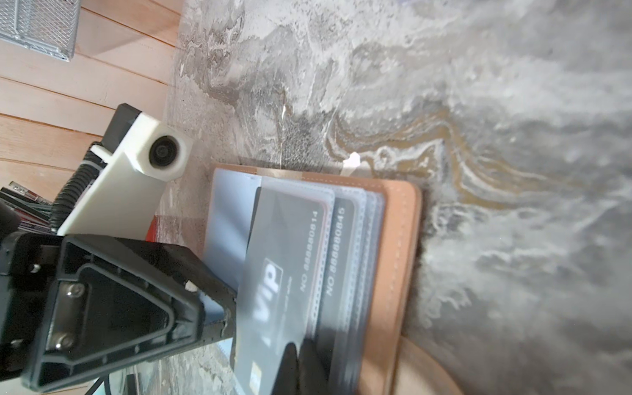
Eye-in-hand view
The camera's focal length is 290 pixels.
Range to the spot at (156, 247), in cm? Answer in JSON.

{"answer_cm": 17.9}

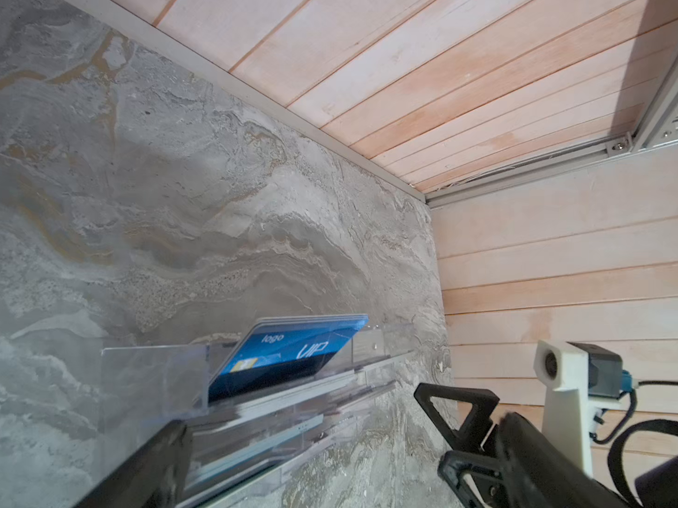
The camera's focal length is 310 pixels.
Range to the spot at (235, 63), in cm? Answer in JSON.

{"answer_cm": 30.0}

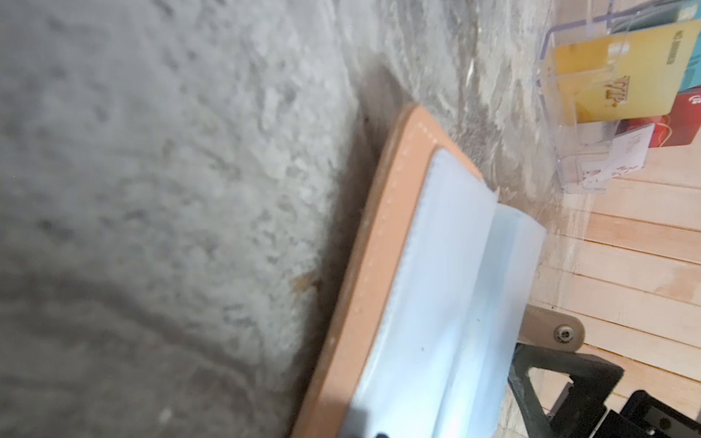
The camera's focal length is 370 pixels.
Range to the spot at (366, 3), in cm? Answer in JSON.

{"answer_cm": 7.1}

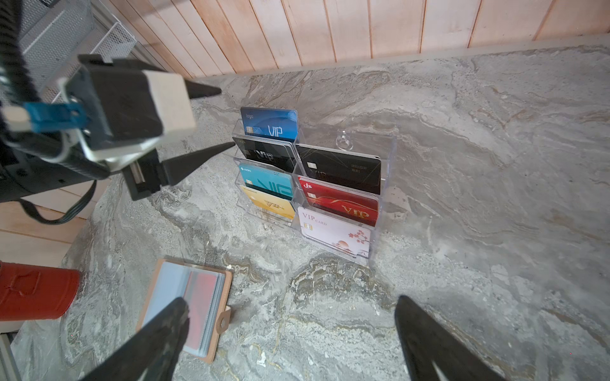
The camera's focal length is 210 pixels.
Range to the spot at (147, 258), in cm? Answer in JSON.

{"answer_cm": 40.0}

